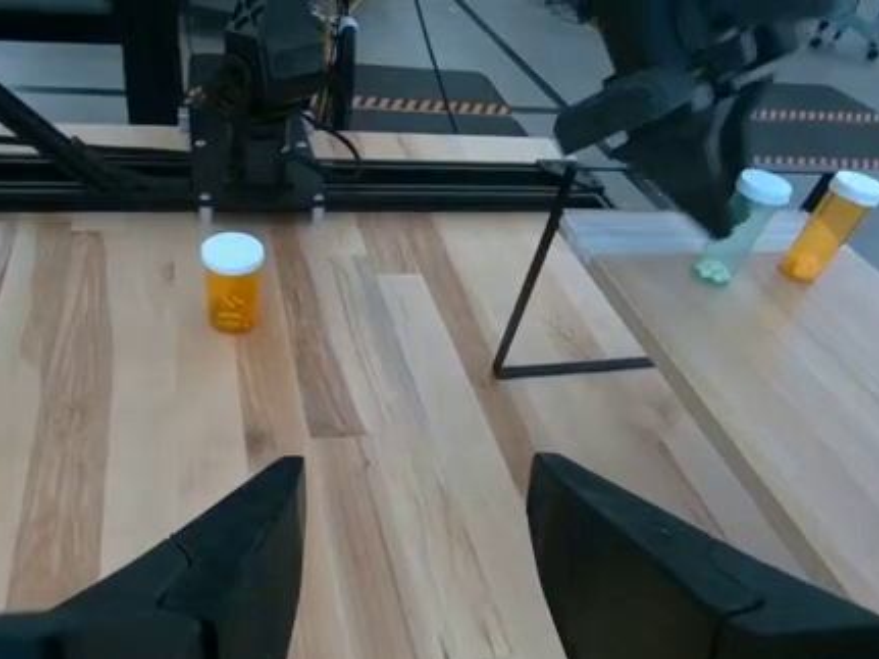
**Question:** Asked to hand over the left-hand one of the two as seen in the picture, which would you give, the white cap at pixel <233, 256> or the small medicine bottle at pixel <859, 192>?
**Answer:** The white cap

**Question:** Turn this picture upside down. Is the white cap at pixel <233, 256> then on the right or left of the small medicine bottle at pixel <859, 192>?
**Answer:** Right

